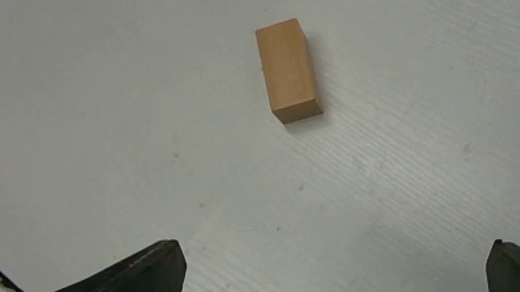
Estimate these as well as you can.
open gripper how much for the block at (285, 53) in cm?
=> Around 2.6 cm.
How long is the block at (285, 53) from one end to the other in cm?
=> Around 5.4 cm.
